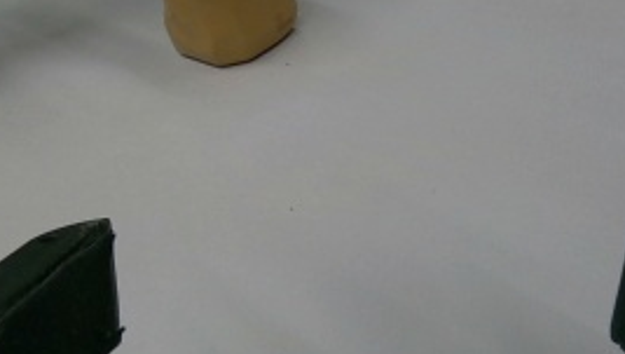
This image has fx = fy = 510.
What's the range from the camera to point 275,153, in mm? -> ~247 mm
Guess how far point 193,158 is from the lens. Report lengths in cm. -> ~25.3 cm
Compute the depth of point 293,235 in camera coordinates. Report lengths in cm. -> ~20.4 cm
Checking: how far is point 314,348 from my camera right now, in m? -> ~0.165 m
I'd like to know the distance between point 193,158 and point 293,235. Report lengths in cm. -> ~7.8 cm
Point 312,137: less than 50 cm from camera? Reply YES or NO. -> YES
